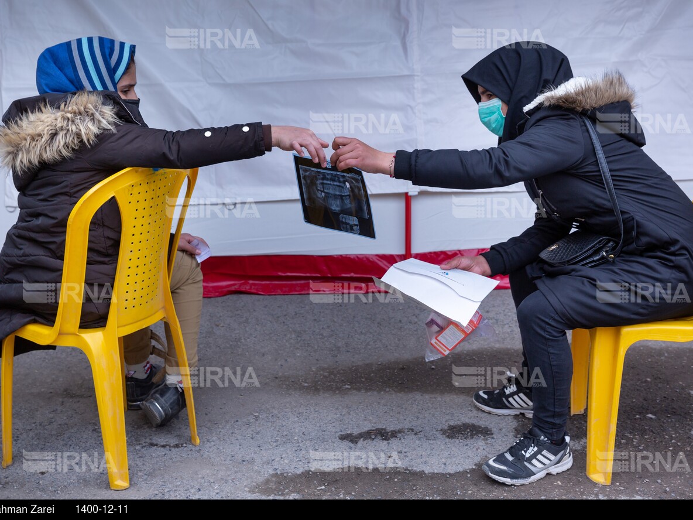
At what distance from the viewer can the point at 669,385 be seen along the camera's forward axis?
128 inches

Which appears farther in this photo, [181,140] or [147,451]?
[147,451]

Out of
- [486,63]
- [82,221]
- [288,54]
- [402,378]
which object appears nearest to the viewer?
[82,221]

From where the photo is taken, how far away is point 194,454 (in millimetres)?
2703

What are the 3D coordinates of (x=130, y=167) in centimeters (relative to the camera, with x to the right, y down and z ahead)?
(-68, -29, 230)

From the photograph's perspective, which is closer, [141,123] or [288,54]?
[141,123]

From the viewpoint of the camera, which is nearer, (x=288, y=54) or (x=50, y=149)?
(x=50, y=149)

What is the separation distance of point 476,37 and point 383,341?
182 cm

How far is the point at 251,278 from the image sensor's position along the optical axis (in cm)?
462

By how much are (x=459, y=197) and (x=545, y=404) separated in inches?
85.1

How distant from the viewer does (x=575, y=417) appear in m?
2.93

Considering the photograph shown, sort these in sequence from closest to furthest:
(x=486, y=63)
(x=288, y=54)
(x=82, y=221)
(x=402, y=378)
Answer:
(x=82, y=221) < (x=486, y=63) < (x=402, y=378) < (x=288, y=54)

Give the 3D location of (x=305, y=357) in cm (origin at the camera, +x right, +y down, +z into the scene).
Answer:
(-21, 49, 368)

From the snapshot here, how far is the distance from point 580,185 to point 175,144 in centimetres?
131

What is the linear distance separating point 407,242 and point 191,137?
2.33 meters

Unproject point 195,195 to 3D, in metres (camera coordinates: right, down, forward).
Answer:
(-0.89, -0.38, 4.35)

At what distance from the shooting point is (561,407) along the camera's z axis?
2470 millimetres

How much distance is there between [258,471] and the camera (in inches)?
101

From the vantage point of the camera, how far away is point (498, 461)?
248 cm

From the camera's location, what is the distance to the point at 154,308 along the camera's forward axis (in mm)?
2590

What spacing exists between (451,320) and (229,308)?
2.22m

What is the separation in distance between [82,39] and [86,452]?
1481 mm

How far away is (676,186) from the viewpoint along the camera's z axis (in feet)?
8.13
